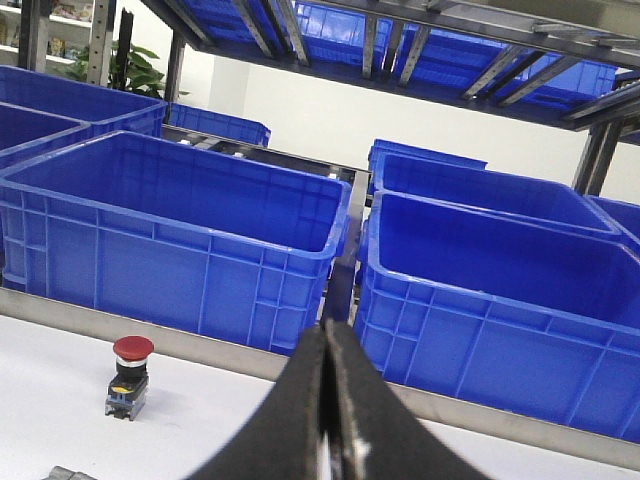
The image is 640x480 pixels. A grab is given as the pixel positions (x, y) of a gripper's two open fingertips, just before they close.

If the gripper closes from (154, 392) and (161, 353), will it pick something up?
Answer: No

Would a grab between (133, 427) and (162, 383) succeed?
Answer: No

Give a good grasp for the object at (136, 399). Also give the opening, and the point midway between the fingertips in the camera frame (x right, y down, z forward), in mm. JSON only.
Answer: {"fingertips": [[98, 371], [160, 372]], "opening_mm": 59, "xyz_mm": [-188, 145, 501]}

